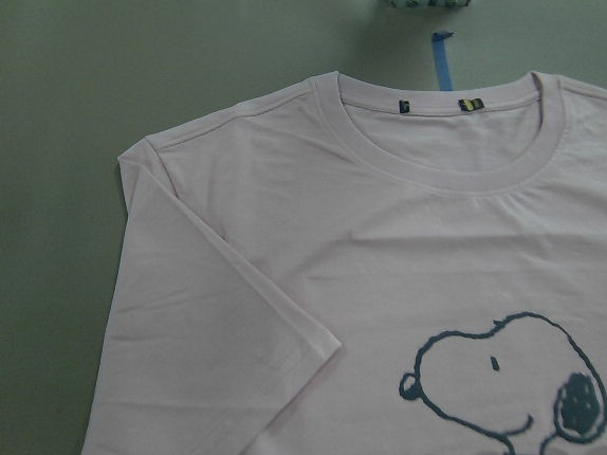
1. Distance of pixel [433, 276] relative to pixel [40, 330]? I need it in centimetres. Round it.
Just about 24 centimetres.
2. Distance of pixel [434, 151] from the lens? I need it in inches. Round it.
About 14 inches.
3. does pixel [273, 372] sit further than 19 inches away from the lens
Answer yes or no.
no
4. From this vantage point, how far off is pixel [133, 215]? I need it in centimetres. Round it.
About 32 centimetres from the camera.
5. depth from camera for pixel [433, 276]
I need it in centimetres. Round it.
I'd estimate 32 centimetres.
